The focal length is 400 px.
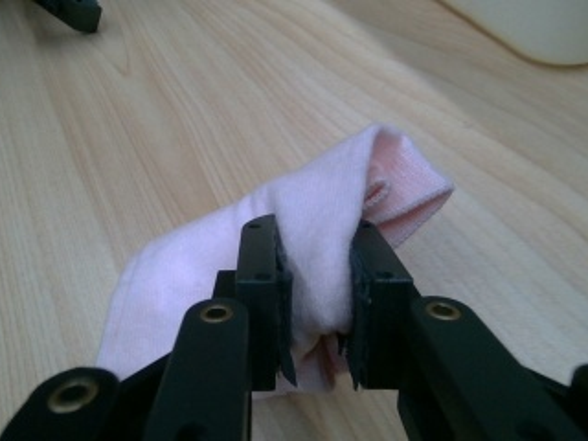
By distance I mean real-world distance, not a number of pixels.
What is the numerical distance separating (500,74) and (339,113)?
0.073 metres

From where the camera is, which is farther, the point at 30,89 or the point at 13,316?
the point at 30,89

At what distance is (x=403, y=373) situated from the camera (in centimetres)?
7.5

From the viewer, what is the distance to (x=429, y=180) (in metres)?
0.103

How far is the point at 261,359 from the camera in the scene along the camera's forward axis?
74 mm

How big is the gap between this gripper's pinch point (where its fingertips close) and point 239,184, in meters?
0.064

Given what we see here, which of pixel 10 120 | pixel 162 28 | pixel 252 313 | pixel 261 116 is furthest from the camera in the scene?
pixel 162 28

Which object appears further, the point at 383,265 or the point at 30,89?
the point at 30,89

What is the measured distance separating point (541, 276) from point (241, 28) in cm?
18.6

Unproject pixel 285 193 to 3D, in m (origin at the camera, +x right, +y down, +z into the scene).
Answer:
(-0.002, -0.007, 0.098)

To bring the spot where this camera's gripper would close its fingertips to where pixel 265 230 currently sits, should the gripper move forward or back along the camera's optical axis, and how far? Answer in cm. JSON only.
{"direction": "back", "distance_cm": 2.2}

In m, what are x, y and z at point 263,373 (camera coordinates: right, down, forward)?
(-0.006, 0.029, 0.075)

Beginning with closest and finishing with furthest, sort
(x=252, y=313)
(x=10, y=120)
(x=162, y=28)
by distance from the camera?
1. (x=252, y=313)
2. (x=10, y=120)
3. (x=162, y=28)

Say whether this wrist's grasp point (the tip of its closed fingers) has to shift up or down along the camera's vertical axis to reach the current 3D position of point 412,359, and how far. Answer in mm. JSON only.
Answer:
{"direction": "down", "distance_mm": 18}

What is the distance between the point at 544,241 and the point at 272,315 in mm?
113

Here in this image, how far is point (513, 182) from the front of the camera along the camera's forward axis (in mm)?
153

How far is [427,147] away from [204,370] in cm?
13.8

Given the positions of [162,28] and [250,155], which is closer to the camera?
[250,155]

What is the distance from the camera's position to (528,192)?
0.150 metres

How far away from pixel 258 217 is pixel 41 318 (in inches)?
4.21

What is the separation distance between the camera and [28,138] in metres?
0.196

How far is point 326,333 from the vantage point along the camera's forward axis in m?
0.087

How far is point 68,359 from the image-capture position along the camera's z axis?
0.137m

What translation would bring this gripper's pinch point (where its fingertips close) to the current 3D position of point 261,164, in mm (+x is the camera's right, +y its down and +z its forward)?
(-17, -30, 58)

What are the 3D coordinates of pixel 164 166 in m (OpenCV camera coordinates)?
(-0.058, -0.024, 0.176)

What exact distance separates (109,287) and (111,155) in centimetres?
6.8

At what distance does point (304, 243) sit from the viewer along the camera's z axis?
0.091 metres
